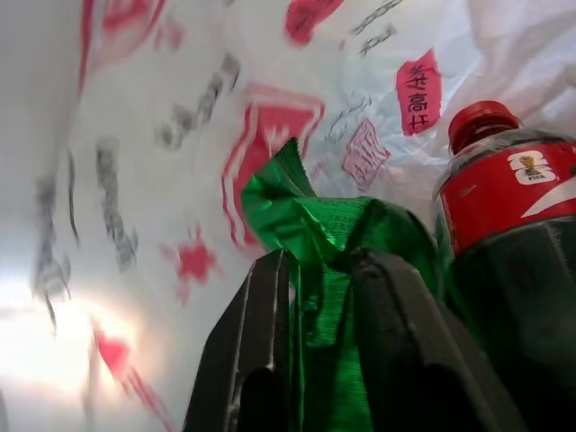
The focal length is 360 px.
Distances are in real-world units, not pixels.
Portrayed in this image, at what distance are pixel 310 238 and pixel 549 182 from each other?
77mm

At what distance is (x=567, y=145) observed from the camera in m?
0.118

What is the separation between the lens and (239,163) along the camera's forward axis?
31.4 cm

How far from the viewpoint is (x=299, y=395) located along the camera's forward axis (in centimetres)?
8.6

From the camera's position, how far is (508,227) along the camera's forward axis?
10.9cm

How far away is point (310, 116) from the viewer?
24.1cm

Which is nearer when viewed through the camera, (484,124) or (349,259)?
(349,259)

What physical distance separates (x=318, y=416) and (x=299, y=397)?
0.034ft

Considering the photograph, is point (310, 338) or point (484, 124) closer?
point (310, 338)

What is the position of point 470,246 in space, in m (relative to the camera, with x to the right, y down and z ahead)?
(0.062, 0.010, 0.117)

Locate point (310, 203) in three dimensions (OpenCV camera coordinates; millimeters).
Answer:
(8, -4, 109)

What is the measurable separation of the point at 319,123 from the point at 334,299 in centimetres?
15.9

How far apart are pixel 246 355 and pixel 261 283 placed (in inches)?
0.76

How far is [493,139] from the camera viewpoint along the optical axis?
13.0 cm

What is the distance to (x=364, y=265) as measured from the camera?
84 millimetres

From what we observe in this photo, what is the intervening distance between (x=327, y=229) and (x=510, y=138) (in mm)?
78

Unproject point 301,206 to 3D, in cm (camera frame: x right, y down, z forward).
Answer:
(0.6, -0.3, 10.9)

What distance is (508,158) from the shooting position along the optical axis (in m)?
0.118

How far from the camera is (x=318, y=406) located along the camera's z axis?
0.304ft

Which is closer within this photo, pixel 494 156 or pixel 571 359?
pixel 571 359

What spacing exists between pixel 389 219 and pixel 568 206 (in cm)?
5.2
